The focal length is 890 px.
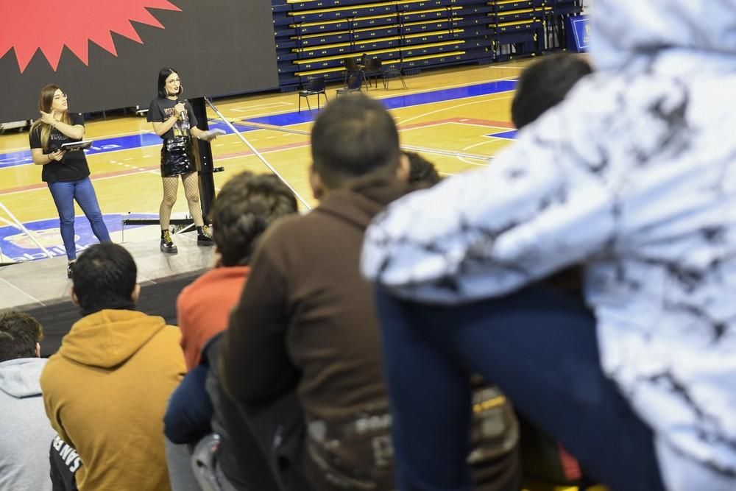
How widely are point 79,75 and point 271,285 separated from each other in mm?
5676

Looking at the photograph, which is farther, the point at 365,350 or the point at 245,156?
the point at 245,156

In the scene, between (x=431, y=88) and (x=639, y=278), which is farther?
(x=431, y=88)

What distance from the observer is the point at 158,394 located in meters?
2.34

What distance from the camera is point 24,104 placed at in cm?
642

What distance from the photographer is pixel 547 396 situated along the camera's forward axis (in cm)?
90

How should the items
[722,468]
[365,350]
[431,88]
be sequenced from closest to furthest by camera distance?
1. [722,468]
2. [365,350]
3. [431,88]

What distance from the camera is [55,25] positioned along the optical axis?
6.27m

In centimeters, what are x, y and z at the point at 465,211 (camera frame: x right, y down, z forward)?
(10, -3, 90)

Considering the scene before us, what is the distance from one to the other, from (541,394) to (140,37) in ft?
20.1

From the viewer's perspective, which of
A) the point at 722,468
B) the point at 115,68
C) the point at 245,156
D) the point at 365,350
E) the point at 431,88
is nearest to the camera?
the point at 722,468

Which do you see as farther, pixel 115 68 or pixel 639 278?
pixel 115 68

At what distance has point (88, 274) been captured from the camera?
2.46 meters

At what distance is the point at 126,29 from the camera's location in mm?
6449

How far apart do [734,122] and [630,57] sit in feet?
0.42

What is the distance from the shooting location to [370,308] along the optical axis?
4.42 feet

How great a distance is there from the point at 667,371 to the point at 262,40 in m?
6.49

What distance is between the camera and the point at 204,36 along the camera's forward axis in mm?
6727

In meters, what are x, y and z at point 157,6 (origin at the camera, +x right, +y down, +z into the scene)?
(-1.55, -1.76, 6.52)

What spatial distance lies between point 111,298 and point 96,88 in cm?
442

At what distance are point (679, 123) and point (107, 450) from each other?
1.91 m

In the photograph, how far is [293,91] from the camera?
66.2 ft

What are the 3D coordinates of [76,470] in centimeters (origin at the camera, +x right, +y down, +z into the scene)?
(-81, 62, 247)
